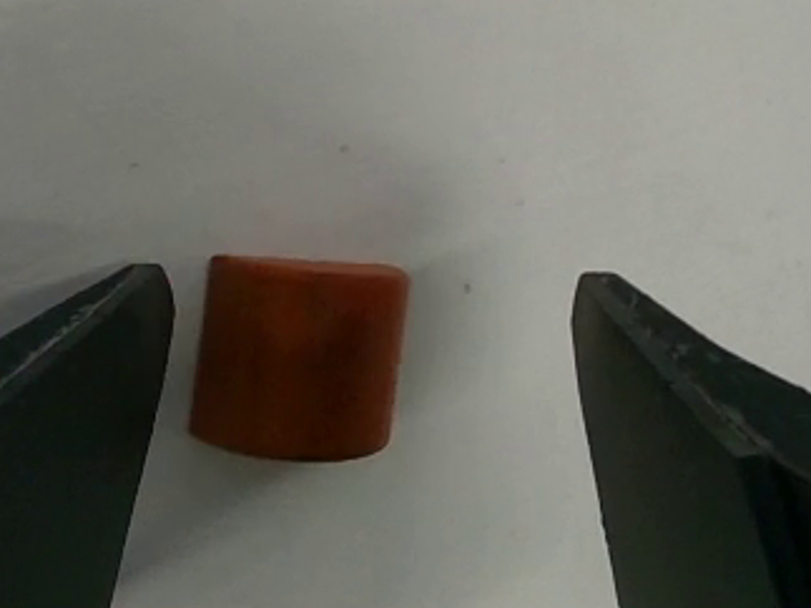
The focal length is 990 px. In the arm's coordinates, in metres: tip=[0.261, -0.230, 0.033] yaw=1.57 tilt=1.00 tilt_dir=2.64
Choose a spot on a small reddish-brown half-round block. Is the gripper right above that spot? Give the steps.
Small reddish-brown half-round block: pixel (300, 352)
Where the gripper would land: (354, 287)
Error right in the picture ~ -0.008 m
Error up in the picture ~ -0.009 m
Picture right, in the arm's axes = (cos(yaw), sin(yaw)) = (cos(1.57), sin(1.57)) = (0.001, 1.000)
Picture up, in the arm's axes = (-sin(yaw), cos(yaw)) = (-1.000, 0.001)
Move = error right * picture right + error up * picture up = -0.008 * (0.001, 1.000) + (-0.009) * (-1.000, 0.001) = (0.009, -0.008) m
New position = tip + move = (0.261, -0.230) + (0.009, -0.008) = (0.270, -0.238) m
Distance to move = sqrt(0.009**2 + (-0.008)**2) = 0.012 m
Lined up (within 0.02 m)? 0.012 < 0.02, so yes
